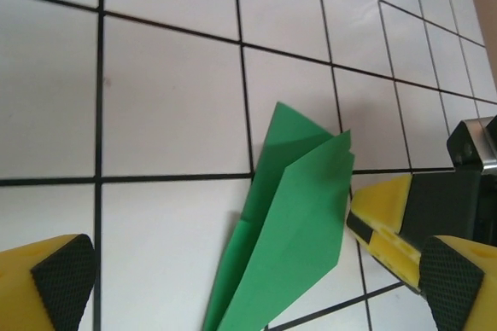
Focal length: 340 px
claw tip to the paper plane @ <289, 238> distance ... 15.1 cm
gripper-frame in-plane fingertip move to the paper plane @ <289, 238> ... right 2.3 cm, down 10.2 cm
